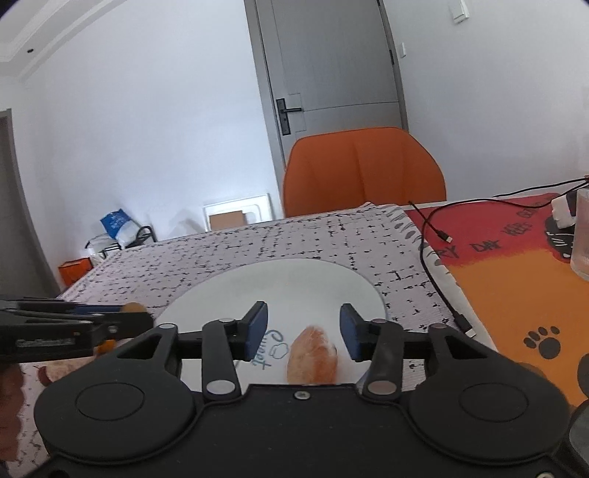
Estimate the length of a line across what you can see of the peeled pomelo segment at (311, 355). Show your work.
True span ≈ 3.5 cm
Edge pixels: (289, 355), (337, 355)
Span in the image = 337 − 289 = 48 px
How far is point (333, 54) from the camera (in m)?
1.393
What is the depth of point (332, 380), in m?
0.177
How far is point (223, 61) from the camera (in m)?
1.408
